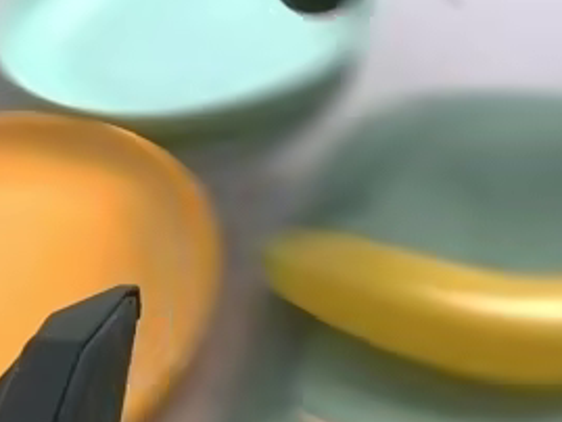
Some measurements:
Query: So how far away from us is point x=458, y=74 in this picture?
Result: 41.8 centimetres
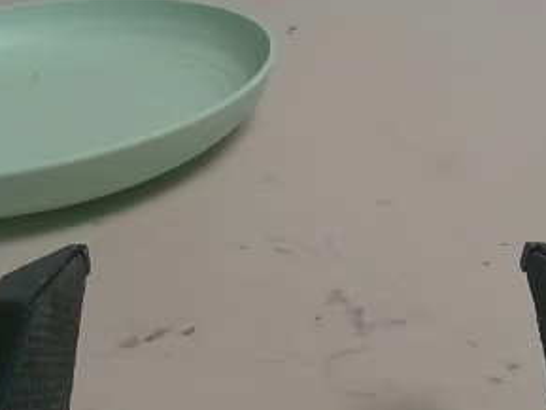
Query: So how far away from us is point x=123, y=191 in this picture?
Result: 23.0 centimetres
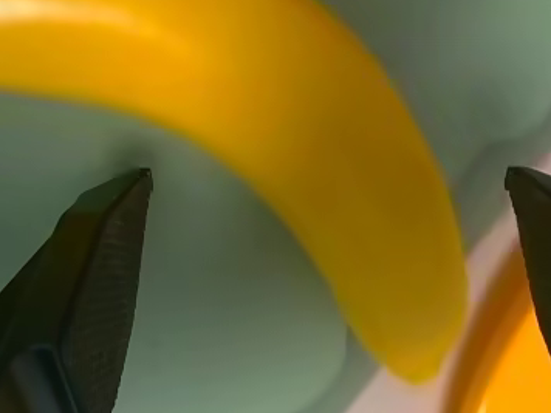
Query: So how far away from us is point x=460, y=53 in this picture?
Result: 15.5 centimetres
